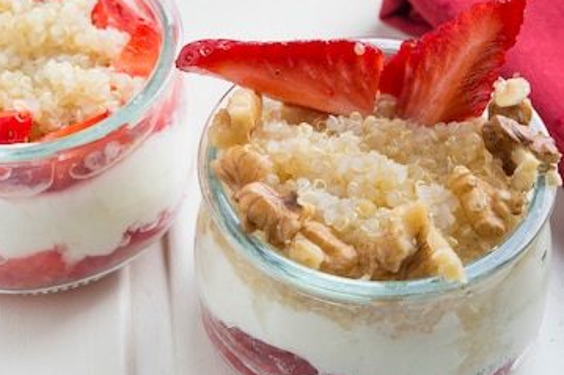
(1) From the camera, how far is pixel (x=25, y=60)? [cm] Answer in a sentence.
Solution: In this image, the depth of pixel (x=25, y=60) is roughly 51 centimetres.
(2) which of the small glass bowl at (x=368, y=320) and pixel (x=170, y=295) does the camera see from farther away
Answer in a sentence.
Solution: Comparing the small glass bowl at (x=368, y=320) with pixel (x=170, y=295), the object at greater depth is pixel (x=170, y=295).
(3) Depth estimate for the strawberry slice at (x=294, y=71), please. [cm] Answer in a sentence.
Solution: From where the picture was taken, the strawberry slice at (x=294, y=71) is about 48 centimetres away.
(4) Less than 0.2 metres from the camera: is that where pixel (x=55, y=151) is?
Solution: no
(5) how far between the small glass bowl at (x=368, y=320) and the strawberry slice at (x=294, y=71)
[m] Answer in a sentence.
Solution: Measured in 3D, the distance from the small glass bowl at (x=368, y=320) to the strawberry slice at (x=294, y=71) is 0.06 metres.
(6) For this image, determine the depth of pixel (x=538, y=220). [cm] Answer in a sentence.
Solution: Relative to the camera, pixel (x=538, y=220) sits at a depth of 45 centimetres.
